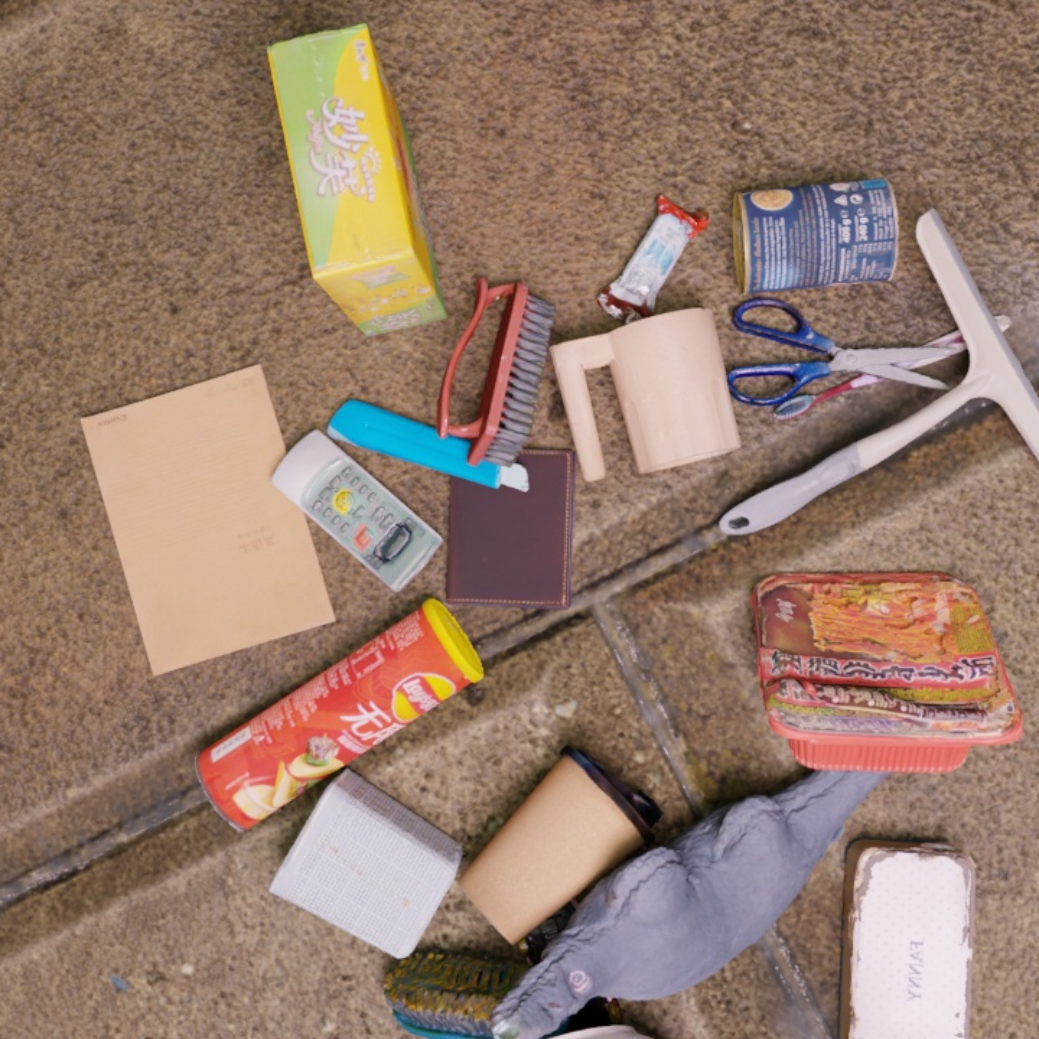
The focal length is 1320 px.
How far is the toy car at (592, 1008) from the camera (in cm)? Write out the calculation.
Edges: (564, 905), (598, 1027)
True size across the view ≈ 9.4 cm
Size in pixels = √((598 - 564)² + (1027 - 905)²) = 127 px
Distance = focal length · true size / size in pixels = 1320 · 9.4 / 127 = 97.7 cm
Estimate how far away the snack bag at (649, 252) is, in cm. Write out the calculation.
Edges: (682, 208), (615, 318)
True size across the view ≈ 9.8 cm
Size in pixels = √((682 - 615)² + (318 - 208)²) = 129 px
Distance = focal length · true size / size in pixels = 1320 · 9.8 / 129 = 100.3 cm
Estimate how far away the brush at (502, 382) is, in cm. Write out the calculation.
Edges: (513, 283), (472, 466)
True size across the view ≈ 13.8 cm
Size in pixels = √((513 - 472)² + (466 - 283)²) = 188 px
Distance = focal length · true size / size in pixels = 1320 · 13.8 / 188 = 96.9 cm
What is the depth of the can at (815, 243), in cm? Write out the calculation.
Edges: (734, 244), (898, 227)
True size across the view ≈ 12.1 cm
Size in pixels = √((898 - 734)² + (244 - 227)²) = 165 px
Distance = focal length · true size / size in pixels = 1320 · 12.1 / 165 = 96.8 cm
